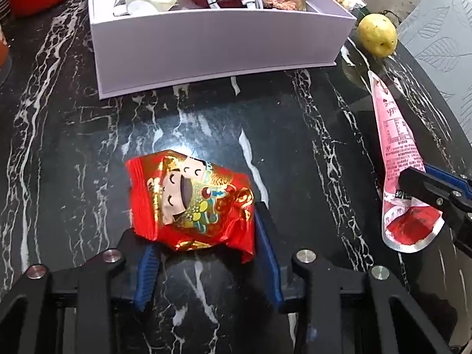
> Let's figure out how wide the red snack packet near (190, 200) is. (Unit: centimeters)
About 5.4cm.
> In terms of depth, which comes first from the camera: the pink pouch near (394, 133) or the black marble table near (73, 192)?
The black marble table.
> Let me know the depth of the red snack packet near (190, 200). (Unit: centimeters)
About 10.4cm.
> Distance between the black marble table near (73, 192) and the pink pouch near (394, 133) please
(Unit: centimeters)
About 22.1cm.
